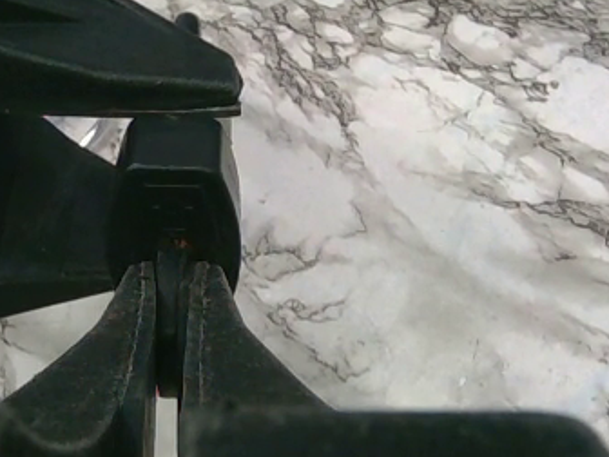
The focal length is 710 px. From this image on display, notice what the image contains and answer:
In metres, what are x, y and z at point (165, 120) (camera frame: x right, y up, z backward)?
(-0.029, 0.023, -0.146)

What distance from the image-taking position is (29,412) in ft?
0.24

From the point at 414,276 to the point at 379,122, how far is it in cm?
8.4

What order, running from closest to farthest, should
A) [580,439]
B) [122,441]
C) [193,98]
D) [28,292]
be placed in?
[580,439] → [122,441] → [193,98] → [28,292]

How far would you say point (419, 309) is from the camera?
1.023 ft

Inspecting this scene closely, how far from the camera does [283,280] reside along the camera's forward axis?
0.33 metres

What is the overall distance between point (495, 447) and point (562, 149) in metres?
0.32

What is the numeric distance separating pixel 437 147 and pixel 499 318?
0.09m

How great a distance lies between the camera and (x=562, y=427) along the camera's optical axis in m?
0.04

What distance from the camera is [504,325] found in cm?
30.1

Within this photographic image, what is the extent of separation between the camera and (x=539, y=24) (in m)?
0.36

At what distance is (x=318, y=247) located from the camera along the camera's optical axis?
33.6 cm

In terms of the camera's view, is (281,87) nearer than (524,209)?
No

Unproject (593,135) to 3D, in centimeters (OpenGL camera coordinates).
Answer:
(12.7, 4.2, -33.0)

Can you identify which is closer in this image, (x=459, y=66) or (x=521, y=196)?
(x=521, y=196)

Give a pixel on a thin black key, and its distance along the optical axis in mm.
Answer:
[169, 296], 132 mm

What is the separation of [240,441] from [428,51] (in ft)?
1.18

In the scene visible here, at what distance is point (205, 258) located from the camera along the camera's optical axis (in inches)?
6.15
